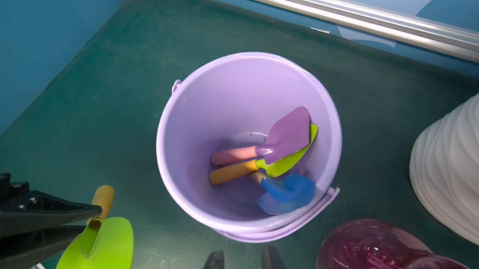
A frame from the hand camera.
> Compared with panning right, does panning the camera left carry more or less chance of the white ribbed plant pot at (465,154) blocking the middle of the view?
less
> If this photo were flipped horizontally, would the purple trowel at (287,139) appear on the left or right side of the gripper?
left
